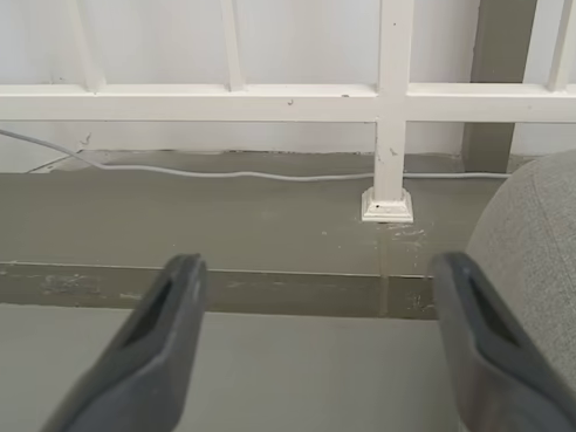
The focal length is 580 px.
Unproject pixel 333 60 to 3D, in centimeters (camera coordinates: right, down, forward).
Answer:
(7.7, -26.3, 97.0)

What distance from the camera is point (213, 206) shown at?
0.876 meters

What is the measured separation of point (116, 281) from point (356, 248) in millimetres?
324

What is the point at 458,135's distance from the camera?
1.004m

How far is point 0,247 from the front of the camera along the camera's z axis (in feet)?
2.677

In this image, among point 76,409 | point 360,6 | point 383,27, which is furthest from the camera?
point 360,6

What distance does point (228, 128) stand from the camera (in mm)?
1037

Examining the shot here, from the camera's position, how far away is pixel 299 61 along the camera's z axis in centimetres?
97.6

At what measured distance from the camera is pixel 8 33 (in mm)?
988

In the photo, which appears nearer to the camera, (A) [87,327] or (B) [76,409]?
(B) [76,409]

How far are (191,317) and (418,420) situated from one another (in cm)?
58.4

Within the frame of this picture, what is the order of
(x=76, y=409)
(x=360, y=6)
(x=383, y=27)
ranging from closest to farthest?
(x=76, y=409), (x=383, y=27), (x=360, y=6)

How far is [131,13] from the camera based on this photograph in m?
0.960

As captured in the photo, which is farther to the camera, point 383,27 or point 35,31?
point 35,31

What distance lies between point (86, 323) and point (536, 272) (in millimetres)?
604

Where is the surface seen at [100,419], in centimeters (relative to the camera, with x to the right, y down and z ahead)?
(-2.3, 2.6, 7.2)

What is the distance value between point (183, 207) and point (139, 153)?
8.59 inches

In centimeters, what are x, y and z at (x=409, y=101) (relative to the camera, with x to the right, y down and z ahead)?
(15.6, -14.7, 73.5)

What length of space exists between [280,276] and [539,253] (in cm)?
40.9

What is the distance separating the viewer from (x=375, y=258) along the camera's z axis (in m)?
0.747

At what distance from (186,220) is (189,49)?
0.319 meters

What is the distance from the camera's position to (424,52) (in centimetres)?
95.5
